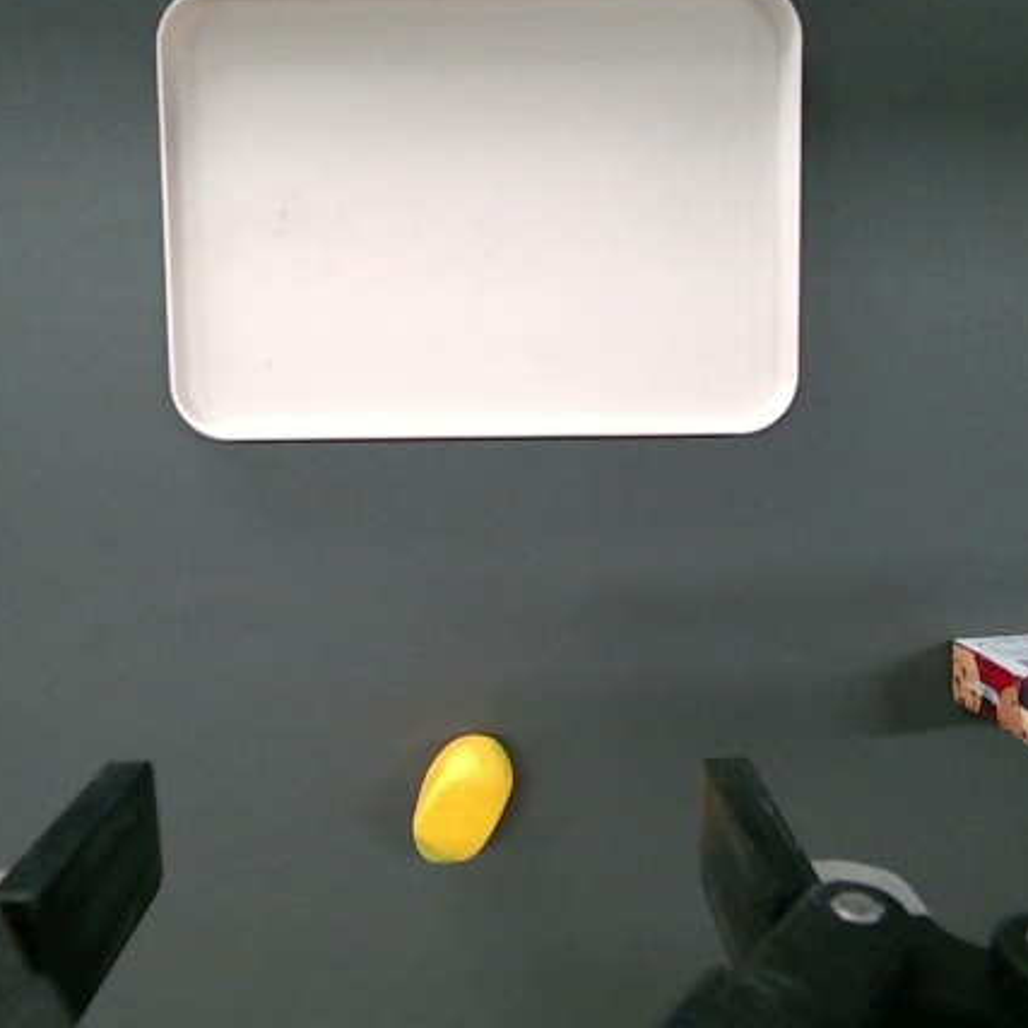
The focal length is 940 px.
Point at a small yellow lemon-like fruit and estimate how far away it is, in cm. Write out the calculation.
Location: (463, 802)
Edges: (431, 860), (493, 737)
Apparent size = √((493 - 431)² + (860 - 737)²) = 138 px
True size ≈ 7.7 cm
Distance = focal length × true size / apparent size = 940 × 7.7 / 138 = 52.4 cm
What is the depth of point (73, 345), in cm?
55.8
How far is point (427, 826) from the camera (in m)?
0.53
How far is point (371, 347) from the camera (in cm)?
55.7
